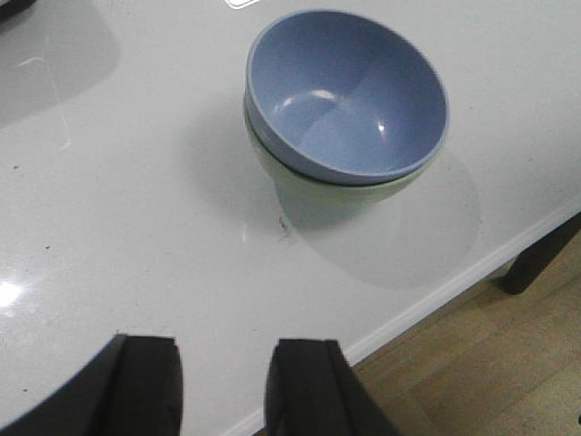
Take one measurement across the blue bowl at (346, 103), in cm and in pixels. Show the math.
Actual size ≈ 13.4 cm
Edges: (245, 97), (446, 97)
Size in the image = 446 - 245 = 201 px
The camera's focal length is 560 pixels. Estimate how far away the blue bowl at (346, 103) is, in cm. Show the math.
Distance = focal length · actual size / size in the image = 560 · 13.4 / 201 = 37.3 cm
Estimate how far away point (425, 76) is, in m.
0.378
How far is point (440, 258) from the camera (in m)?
0.377
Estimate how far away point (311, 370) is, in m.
0.102
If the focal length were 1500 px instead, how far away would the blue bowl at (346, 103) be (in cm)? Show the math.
Distance = focal length · actual size / size in the image = 1500 · 13.4 / 201 = 100.0 cm
